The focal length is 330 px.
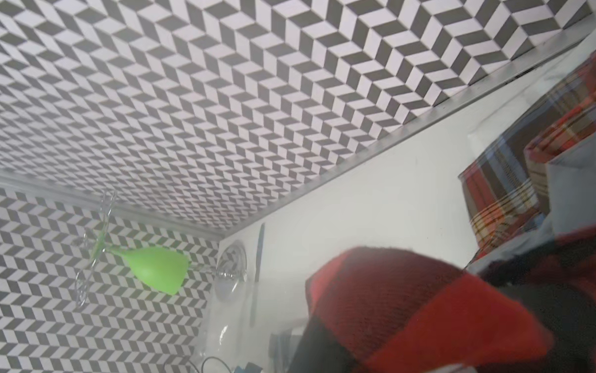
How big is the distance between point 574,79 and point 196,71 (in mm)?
383

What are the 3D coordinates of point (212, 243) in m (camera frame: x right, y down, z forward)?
(-0.245, 0.153, 0.905)

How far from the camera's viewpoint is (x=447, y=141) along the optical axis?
448 millimetres

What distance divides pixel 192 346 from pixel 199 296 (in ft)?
0.403

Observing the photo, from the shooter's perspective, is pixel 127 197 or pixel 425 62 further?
pixel 127 197

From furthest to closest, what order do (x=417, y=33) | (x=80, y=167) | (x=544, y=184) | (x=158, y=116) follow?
(x=80, y=167) → (x=158, y=116) → (x=417, y=33) → (x=544, y=184)

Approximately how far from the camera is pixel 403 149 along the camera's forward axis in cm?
49.6

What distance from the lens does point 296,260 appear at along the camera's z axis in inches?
23.30

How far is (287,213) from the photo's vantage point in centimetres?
65.7

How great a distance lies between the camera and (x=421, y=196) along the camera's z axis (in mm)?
449

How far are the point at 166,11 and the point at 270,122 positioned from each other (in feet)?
0.678

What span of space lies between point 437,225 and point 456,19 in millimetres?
203

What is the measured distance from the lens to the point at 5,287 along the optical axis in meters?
0.598

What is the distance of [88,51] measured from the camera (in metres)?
0.391

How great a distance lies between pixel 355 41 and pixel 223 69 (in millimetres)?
157

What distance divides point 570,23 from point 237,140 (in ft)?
1.340

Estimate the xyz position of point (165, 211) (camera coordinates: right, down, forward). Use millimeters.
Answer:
(-335, 59, 799)

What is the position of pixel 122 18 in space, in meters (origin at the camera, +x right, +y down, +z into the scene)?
(-0.193, -0.171, 0.357)

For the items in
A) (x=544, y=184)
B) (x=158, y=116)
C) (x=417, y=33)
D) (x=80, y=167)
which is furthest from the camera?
(x=80, y=167)

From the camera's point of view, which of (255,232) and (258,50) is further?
(255,232)

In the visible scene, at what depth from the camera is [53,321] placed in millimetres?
642

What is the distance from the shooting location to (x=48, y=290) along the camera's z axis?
2.125 ft

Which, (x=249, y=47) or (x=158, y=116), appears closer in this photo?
(x=249, y=47)
